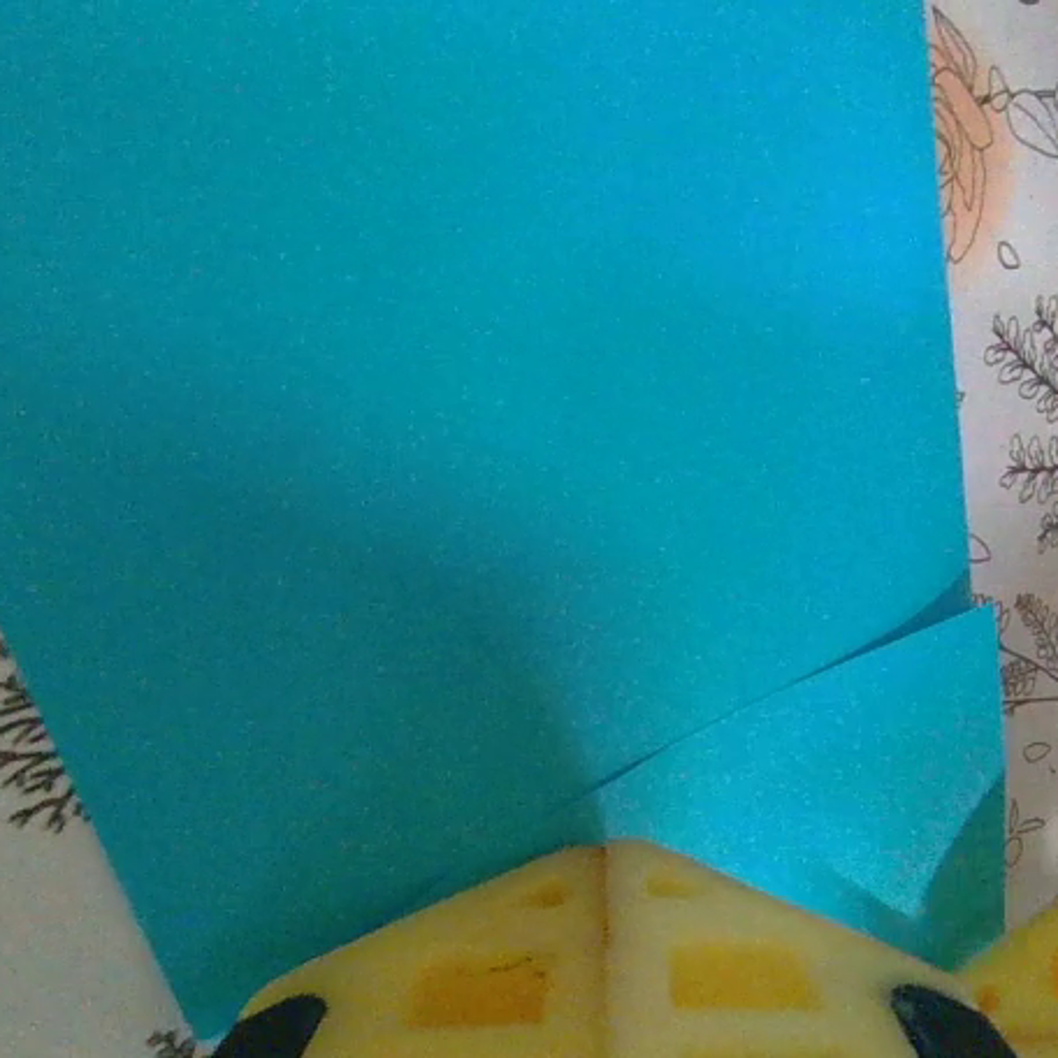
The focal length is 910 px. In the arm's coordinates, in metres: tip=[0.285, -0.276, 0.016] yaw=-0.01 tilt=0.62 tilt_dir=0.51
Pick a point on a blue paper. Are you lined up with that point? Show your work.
Blue paper: pixel (425, 395)
Spot straight below the gripper: (600, 883)
Error right in the image: about -0.018 m
Error up in the image: about 0.051 m
Image right, in the arm's axes = (cos(yaw), sin(yaw)) = (cos(-0.01), sin(-0.01)) = (1.000, -0.010)
Image up, in the arm's axes = (-sin(yaw), cos(yaw)) = (0.010, 1.000)
Move = error right * image right + error up * image up = -0.018 * (1.000, -0.010) + 0.051 * (0.010, 1.000) = (-0.017, 0.051) m
Goal = tip + move = (0.285, -0.276) + (-0.017, 0.051) = (0.268, -0.225) m
Length of the move = sqrt((-0.017)^2 + 0.051^2) = 0.054 m
Lined up (within 0.02 m)? 0.054 >= 0.02, so no
